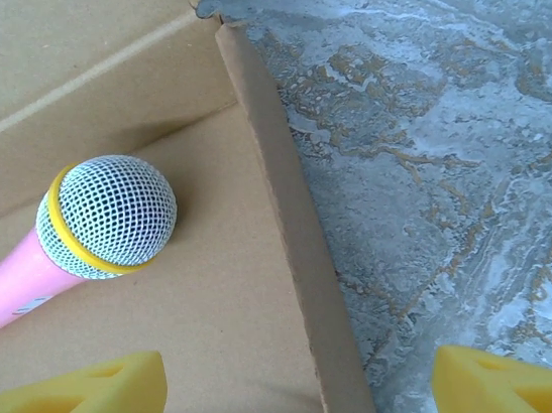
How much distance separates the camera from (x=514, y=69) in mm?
145

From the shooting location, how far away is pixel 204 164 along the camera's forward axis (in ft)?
0.626

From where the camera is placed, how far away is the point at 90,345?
0.675 feet

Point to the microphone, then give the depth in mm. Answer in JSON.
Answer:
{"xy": [106, 217], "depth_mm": 149}

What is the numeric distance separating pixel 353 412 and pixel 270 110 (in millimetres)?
110

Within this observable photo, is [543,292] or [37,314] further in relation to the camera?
[37,314]

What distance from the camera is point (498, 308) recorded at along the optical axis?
5.44 inches

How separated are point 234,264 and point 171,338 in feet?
0.161

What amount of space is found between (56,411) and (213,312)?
0.108 m

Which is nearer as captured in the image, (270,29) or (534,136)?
(534,136)

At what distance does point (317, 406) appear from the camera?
15.8 centimetres

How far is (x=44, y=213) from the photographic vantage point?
157mm

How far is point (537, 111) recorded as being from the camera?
140 mm

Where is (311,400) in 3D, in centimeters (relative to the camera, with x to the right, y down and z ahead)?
(1.5, 8.0, 15.9)

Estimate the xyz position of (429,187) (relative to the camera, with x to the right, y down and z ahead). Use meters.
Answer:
(0.060, -0.007, 0.152)

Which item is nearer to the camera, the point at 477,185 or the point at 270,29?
the point at 477,185

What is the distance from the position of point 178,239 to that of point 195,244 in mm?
10

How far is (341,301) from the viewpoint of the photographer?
15.5cm
